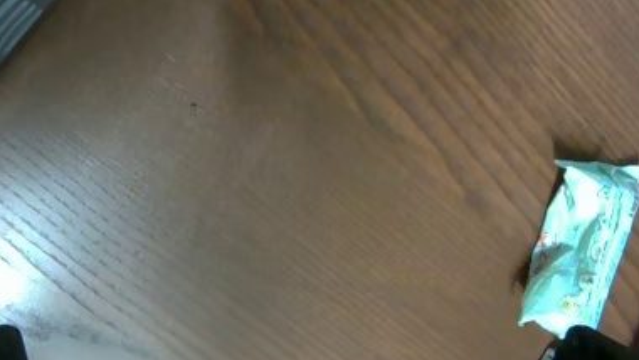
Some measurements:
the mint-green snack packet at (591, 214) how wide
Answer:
49 millimeters
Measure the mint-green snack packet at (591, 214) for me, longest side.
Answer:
110 millimeters
